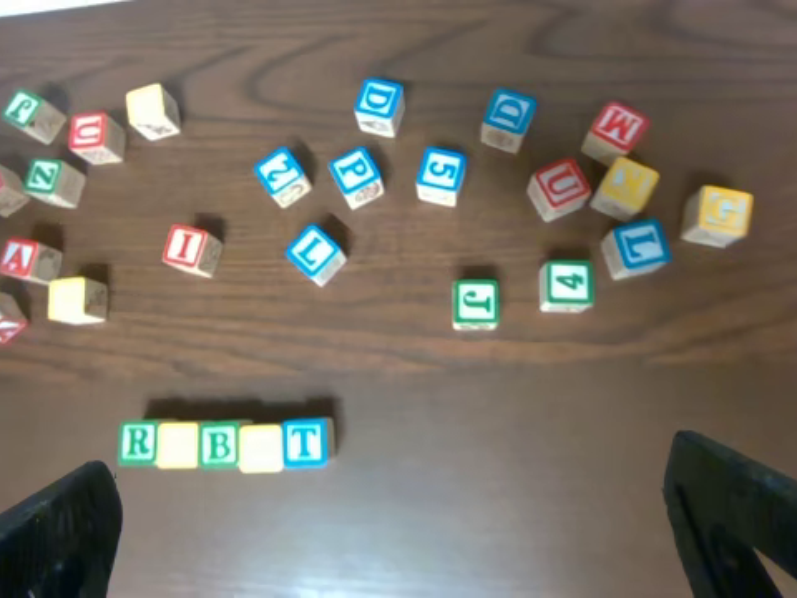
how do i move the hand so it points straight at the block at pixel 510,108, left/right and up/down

right 9.6 cm, up 3.3 cm

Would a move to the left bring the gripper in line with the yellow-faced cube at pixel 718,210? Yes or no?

no

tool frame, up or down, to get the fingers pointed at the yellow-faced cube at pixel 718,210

down

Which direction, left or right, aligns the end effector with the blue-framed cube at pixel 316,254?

left

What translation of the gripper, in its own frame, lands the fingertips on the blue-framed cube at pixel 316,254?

left 4.4 cm, down 6.3 cm, forward 29.5 cm

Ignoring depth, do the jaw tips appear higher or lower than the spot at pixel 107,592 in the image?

higher

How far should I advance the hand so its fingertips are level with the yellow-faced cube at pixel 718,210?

28.2 cm

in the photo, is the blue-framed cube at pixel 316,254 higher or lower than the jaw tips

higher

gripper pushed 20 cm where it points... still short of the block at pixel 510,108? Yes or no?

yes

